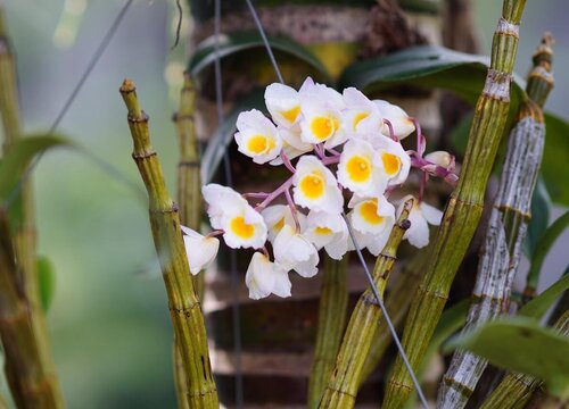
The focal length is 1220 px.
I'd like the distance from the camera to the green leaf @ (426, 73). Close to 0.966 m.
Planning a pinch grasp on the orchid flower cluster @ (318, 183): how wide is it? About 0.173 m.
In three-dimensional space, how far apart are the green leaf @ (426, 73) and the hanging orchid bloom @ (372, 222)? About 0.213 m, straight-line.
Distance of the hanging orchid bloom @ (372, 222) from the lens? Depth: 0.795 m.
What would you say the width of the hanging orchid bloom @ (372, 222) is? roughly 0.036 m
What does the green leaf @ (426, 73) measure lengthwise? Probably 0.147 m.
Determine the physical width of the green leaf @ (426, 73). Probably around 0.034 m.
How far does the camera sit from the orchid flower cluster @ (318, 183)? It's roughly 0.777 m from the lens.
